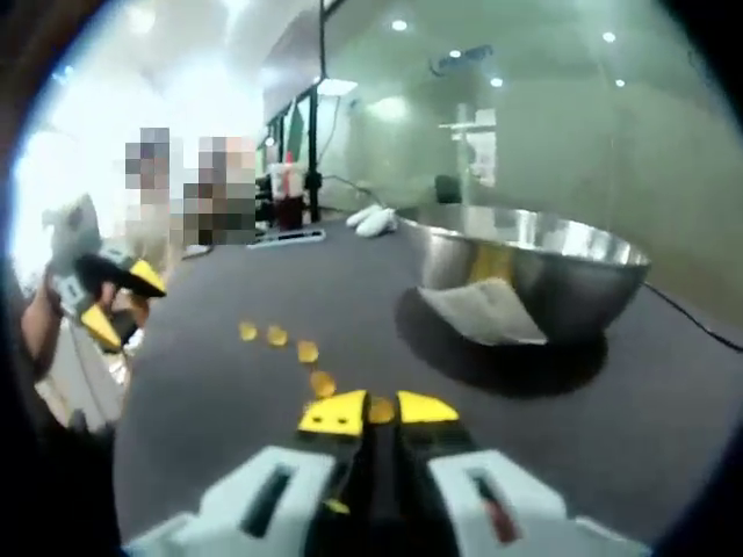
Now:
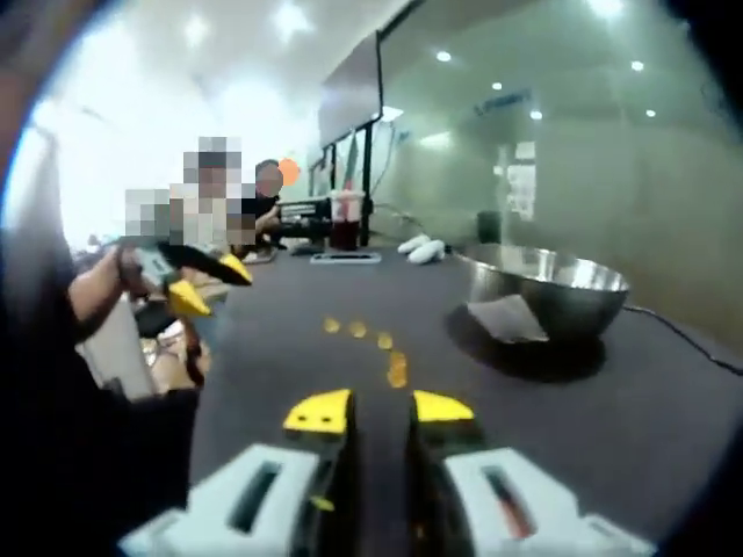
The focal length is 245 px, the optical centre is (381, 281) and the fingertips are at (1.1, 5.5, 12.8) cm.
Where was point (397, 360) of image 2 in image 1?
[321, 381]
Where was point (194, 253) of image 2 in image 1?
[109, 266]
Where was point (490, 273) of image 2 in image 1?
[450, 241]
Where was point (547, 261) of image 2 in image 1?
[527, 224]
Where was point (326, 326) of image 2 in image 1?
[243, 333]
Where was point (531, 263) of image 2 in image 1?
[505, 227]
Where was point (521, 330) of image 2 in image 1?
[505, 325]
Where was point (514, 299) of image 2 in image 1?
[493, 282]
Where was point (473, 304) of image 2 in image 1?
[427, 288]
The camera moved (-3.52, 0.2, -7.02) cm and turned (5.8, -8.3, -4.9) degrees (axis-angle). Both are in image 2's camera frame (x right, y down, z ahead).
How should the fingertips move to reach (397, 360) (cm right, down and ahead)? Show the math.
Same point in image 1: (321, 381)
Lens distortion: too large to triangulate
Depth by eye ≈ 20.4 cm
Right of the camera ≈ 1.4 cm
Down from the camera ≈ 6.8 cm
Offset = (right, down, depth) − fingertips = (1.4, 6.8, 20.4) − (1.1, 5.5, 12.8) = (0.3, 1.3, 7.6) cm
Between the fingers? no
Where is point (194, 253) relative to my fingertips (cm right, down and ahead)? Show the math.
Same point in image 1: (109, 266)
Lens distortion: too large to triangulate
Depth by eye ≈ 22.5 cm
Right of the camera ≈ -22.1 cm
Down from the camera ≈ -3.3 cm
Offset = (right, down, depth) − fingertips = (-22.1, -3.3, 22.5) − (1.1, 5.5, 12.8) = (-23.2, -8.8, 9.7) cm
Between the fingers? no
